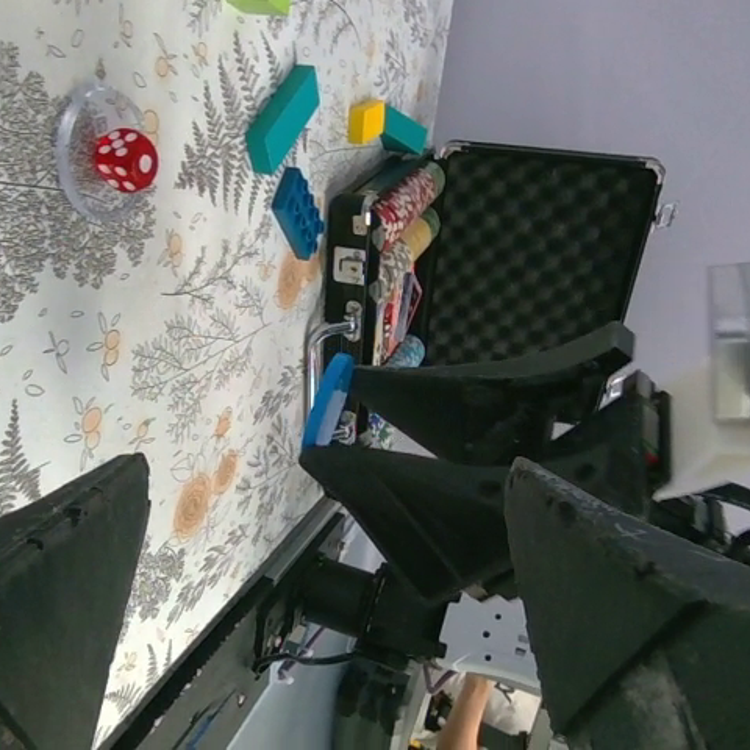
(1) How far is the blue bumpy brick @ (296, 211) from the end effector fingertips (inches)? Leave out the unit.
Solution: 12.0
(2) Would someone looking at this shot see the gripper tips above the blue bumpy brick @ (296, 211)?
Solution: no
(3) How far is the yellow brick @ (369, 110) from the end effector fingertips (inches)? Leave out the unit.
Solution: 17.0
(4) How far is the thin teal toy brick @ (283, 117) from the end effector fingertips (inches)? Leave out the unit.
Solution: 11.3
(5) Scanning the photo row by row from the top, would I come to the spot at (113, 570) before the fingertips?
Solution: no
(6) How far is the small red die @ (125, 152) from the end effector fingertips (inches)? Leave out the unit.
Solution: 6.4
